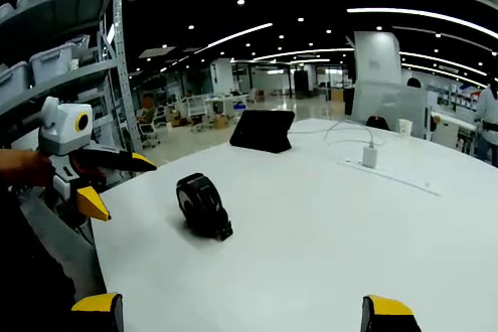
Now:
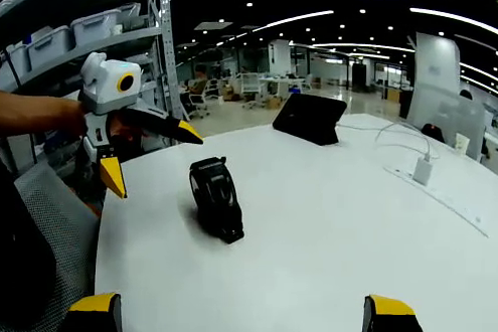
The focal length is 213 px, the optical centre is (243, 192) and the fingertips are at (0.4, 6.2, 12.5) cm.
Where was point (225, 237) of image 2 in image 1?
[218, 235]
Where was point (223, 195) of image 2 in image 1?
[213, 201]
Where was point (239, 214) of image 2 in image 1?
[226, 216]
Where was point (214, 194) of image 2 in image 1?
[204, 201]
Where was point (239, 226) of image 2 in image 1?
[228, 225]
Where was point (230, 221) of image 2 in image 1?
[220, 222]
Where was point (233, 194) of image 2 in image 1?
[219, 200]
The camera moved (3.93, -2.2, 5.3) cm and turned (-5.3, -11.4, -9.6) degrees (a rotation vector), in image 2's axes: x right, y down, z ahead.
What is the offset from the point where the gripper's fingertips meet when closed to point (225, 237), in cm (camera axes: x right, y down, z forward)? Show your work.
Same point in image 1: (218, 235)
Lens distortion: small
With the camera's turn undone = (218, 235) rotated by (5.3, 11.4, 9.6) degrees = (255, 213)
Parallax in x = 255 - 225 = 30 px
Pixels from centre = 255 - 243 = 12 px
Depth = (focal length · move right - pixels from centre · move ahead) / parallax = (213 · 3.93 - 12 · 5.3) / 30 = (837.09 - 63.6) / 30 = 773.49 / 30 = 25.8 cm
Right of the camera ≈ -2.1 cm
Down from the camera ≈ 5.6 cm
Offset = (right, down, depth) - fingertips = (-2.1, 5.6, 25.8) - (0.4, 6.2, 12.5) = (-2.5, -0.6, 13.3) cm
Between the fingers? no
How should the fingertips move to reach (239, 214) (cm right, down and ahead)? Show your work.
Same point in image 1: (226, 216)
Lens distortion: small
With the camera's turn undone = (226, 216) rotated by (5.3, 11.4, 9.6) degrees = (266, 197)
Parallax in x = 266 - 239 = 27 px
Pixels from centre = 266 - 243 = 23 px
Depth = (focal length · move right - pixels from centre · move ahead) / parallax = (213 · 3.93 - 23 · 5.3) / 27 = (837.09 - 121.9) / 27 = 715.19 / 27 = 26.5 cm
Right of the camera = (x - centre x) · depth / focal length = (239 - 243) · 26.5 / 213 = -0.5 cm
Down from the camera = (y - centre y) · depth / focal length = (214 - 192) · 26.5 / 213 = 2.7 cm
Offset = (right, down, depth) - fingertips = (-0.5, 2.7, 26.5) - (0.4, 6.2, 12.5) = (-0.9, -3.5, 14.0) cm
Between the fingers? no
